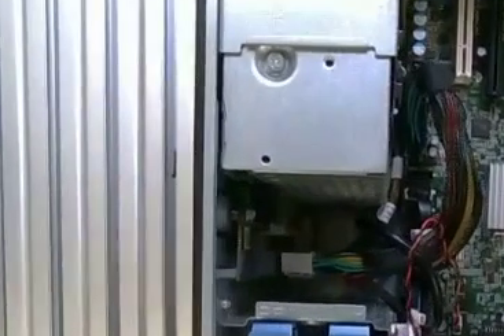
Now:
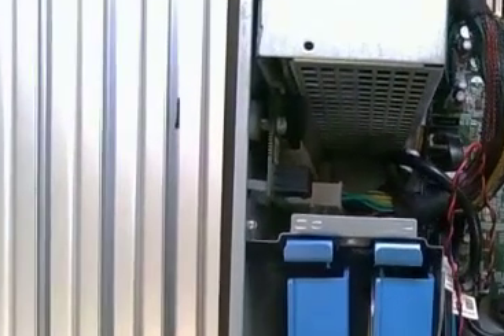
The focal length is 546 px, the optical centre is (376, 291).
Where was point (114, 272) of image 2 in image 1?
[119, 313]
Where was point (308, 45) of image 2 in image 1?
[265, 159]
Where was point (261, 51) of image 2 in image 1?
[224, 165]
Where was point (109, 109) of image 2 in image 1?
[111, 163]
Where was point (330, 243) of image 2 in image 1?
[290, 327]
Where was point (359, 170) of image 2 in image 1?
[339, 221]
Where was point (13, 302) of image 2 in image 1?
out of view
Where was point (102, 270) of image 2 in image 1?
[108, 312]
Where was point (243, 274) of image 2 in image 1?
out of view
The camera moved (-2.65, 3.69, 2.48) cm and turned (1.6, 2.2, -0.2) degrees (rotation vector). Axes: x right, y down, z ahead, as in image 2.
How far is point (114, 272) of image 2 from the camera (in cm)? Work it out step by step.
In image 1: (119, 313)
Lens distortion: small
Corrected for the turn = (119, 313) rotated by (-1.6, -2.2, 0.2) degrees = (92, 328)
Shift in y = 328 - 272 = 56 px
Pixels from centre = 328 - 291 = 37 px
Depth = (focal length * move down - pixels from centre * move ahead) / shift = (546 * 3.69 - 37 * 2.48) / 56 = (2014.74 - 91.76) / 56 = 1922.98 / 56 = 34.3 cm
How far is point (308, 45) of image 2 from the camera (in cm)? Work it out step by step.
In image 1: (265, 159)
Lens distortion: small
Corrected for the turn = (265, 159) rotated by (-1.6, -2.2, 0.2) degrees = (244, 174)
Shift in y = 174 - 45 = 129 px
Pixels from centre = 174 - 291 = -117 px
Depth = (focal length * move down - pixels from centre * move ahead) / shift = (546 * 3.69 - (-117) * 2.48) / 129 = (2014.74 - (-290.16)) / 129 = 2304.9 / 129 = 17.9 cm
